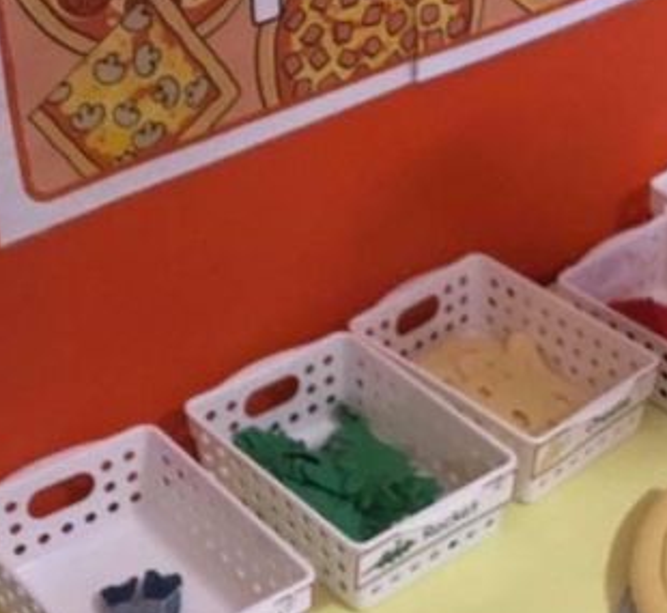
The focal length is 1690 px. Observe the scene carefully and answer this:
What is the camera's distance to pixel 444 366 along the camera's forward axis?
98cm

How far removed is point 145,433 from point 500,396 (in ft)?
0.68

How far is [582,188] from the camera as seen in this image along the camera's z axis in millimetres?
1071

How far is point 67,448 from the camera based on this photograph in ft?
2.87

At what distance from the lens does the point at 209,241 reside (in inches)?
34.3

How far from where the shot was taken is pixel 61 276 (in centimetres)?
82

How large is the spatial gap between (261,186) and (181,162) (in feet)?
0.19

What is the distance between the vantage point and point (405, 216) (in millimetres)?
965

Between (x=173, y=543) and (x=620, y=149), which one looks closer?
(x=173, y=543)

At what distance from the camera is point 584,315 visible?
3.16 feet

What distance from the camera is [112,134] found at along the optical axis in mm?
797

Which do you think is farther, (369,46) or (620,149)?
(620,149)

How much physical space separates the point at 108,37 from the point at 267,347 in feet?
0.75

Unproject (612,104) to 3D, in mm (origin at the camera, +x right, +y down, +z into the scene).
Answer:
(173, -126, 1053)

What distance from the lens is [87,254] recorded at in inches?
32.5

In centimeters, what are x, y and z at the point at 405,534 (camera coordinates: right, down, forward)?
(4, 11, 83)

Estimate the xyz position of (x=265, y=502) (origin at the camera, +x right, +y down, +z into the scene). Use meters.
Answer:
(-0.03, 0.10, 0.87)

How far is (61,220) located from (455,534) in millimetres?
249

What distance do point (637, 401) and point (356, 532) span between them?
7.0 inches

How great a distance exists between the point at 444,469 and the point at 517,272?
0.55ft

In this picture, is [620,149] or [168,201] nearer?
[168,201]
